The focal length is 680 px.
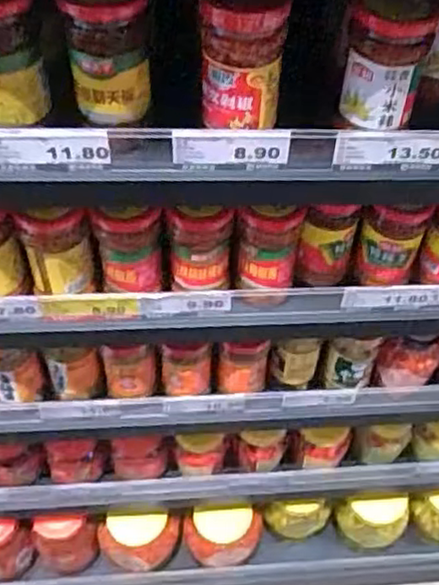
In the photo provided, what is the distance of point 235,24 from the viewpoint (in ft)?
1.45

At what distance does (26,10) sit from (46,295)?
0.29 meters

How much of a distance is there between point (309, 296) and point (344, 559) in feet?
2.19

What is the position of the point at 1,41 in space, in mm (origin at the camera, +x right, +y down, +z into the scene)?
(-151, -174, 466)

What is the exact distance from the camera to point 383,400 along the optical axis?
2.746ft

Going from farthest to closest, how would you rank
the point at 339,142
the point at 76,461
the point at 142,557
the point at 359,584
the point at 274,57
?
the point at 359,584 > the point at 142,557 > the point at 76,461 > the point at 339,142 > the point at 274,57

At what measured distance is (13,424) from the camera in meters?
0.84

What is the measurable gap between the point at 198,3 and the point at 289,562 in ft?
3.23

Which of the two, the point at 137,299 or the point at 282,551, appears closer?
the point at 137,299

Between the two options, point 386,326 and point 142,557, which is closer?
point 386,326

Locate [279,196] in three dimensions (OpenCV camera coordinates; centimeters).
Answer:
(4.8, -7.8, 54.3)

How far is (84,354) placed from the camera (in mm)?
791

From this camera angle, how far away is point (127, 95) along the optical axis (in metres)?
0.50

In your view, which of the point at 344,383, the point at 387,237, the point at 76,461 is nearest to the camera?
the point at 387,237

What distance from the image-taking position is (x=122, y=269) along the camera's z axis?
0.64 m

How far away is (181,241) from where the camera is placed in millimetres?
615

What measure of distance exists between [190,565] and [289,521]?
174 millimetres

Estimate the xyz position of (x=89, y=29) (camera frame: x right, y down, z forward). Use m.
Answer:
(-0.090, -0.180, 0.455)

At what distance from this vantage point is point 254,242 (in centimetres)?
62.2

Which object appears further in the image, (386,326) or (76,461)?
(76,461)

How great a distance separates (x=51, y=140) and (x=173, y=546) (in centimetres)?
79.8

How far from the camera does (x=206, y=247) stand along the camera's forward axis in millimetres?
622

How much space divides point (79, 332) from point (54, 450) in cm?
31.6
